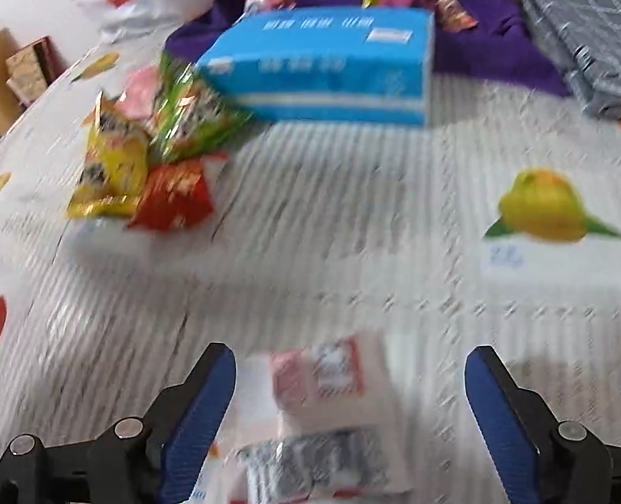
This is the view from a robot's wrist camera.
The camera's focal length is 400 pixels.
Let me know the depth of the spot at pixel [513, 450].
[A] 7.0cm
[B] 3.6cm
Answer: [A]
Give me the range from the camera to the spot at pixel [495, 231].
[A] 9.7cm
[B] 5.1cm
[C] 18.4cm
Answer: [C]
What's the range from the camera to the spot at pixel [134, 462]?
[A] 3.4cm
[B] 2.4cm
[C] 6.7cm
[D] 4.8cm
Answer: [C]
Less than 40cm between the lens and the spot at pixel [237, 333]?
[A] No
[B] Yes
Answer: [B]
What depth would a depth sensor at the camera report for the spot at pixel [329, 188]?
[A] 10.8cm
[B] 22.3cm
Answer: [B]
